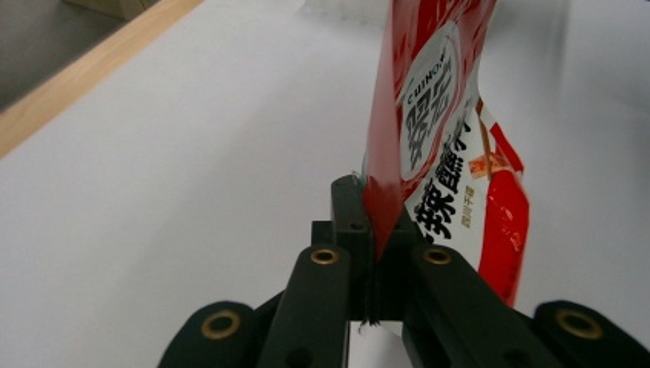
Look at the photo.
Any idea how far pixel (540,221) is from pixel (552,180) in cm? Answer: 4.0
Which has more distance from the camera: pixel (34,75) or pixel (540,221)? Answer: pixel (34,75)
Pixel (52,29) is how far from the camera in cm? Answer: 148.5
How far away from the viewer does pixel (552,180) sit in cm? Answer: 25.2
